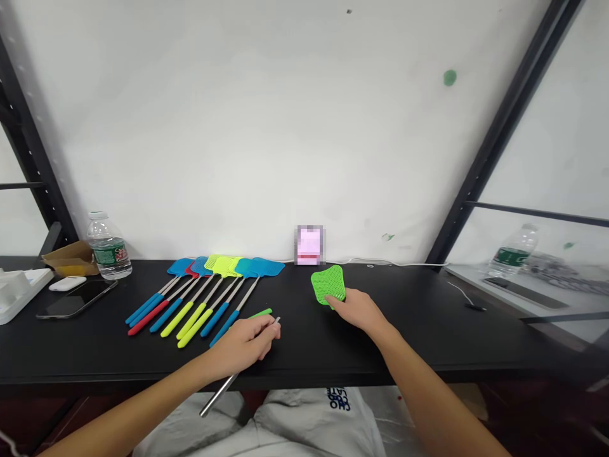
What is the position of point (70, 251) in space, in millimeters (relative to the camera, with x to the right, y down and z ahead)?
(-608, 79, 453)

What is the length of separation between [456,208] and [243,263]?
0.688 m

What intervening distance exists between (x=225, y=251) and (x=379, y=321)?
481 mm

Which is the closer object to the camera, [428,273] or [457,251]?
[428,273]

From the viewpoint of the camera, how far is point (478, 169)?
62.3 cm

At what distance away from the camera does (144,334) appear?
0.318m

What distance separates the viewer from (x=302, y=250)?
0.672 meters

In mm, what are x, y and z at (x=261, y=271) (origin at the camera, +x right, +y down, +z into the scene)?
(-125, 164, 565)

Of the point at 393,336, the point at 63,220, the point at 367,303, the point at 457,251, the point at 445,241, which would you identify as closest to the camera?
the point at 393,336

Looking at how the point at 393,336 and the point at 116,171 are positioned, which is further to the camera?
the point at 116,171

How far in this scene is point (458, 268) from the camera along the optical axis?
30.60 inches

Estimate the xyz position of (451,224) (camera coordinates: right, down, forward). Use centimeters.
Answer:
(45.8, -1.8, 70.2)

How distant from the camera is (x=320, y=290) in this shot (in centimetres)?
47.0

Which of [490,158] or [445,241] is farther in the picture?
[445,241]

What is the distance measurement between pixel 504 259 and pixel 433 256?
17.4cm

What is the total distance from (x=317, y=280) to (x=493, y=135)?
650 millimetres

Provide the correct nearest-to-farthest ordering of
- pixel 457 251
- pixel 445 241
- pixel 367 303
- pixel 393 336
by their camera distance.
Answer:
pixel 393 336
pixel 367 303
pixel 445 241
pixel 457 251

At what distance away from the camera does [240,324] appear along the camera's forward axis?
0.293 meters

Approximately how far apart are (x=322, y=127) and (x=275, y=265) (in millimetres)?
525

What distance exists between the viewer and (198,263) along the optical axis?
565 mm

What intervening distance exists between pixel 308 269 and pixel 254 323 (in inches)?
14.06

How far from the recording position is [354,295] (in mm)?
417

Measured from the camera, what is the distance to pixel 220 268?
54.8cm
